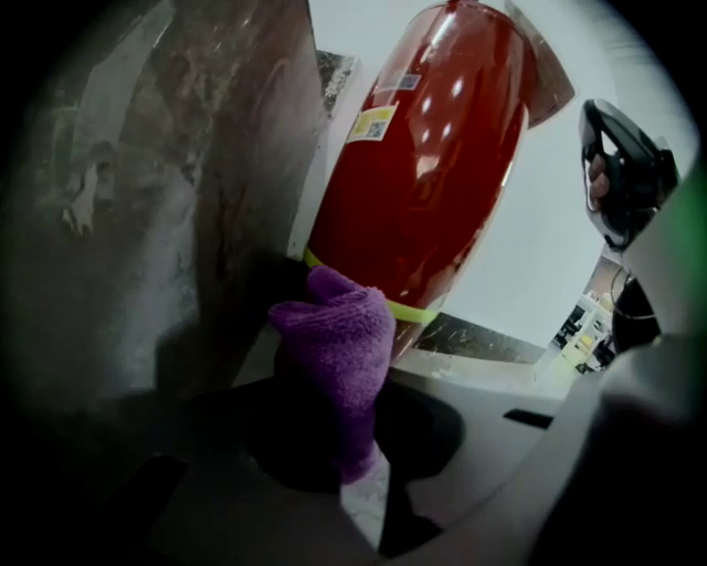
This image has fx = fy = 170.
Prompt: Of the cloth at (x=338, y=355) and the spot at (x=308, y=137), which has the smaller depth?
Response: The cloth at (x=338, y=355)

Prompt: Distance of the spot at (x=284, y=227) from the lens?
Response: Roughly 161 mm

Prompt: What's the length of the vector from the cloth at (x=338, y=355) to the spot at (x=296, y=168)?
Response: Roughly 153 mm

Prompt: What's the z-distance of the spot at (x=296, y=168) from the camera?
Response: Roughly 129 mm

